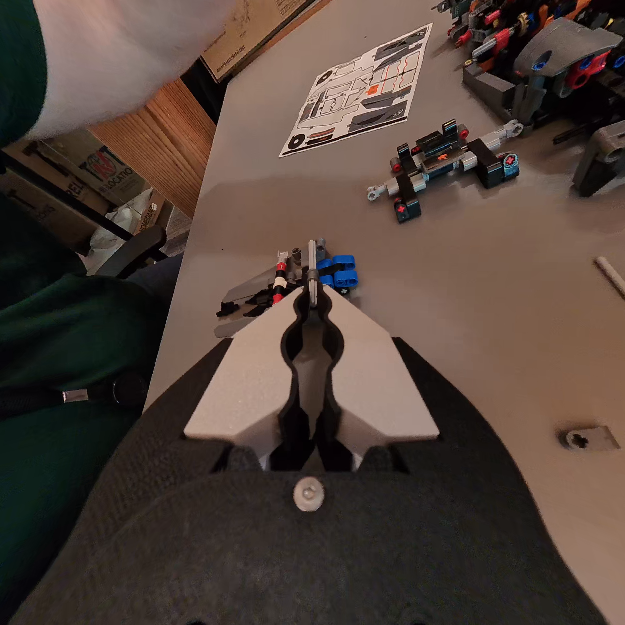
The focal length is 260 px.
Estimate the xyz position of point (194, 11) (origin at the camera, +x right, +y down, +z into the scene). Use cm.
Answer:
(-8.7, -22.2, 19.3)

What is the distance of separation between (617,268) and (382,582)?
17.0 cm

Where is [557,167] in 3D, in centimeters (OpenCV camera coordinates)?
(14.8, -8.7, 15.8)

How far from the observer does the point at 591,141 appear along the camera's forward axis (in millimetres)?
127

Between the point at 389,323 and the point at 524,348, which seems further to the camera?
the point at 389,323

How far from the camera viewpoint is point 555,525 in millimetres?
100

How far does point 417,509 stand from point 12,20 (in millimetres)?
342

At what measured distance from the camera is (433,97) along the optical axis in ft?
0.776

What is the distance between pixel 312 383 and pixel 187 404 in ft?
0.356

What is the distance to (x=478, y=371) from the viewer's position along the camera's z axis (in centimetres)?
13.2

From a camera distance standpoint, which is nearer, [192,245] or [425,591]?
[425,591]

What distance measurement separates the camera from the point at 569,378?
116 mm

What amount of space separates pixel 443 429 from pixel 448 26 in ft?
1.316

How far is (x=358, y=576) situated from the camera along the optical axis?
0.040 meters

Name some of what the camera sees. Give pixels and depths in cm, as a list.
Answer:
- grey table (439, 304): 15.6 cm
- small blue-and-black lego assembly (345, 279): 16.9 cm

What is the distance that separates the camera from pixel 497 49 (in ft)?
0.647

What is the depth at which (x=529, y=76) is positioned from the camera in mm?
152

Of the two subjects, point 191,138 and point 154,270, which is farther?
point 191,138
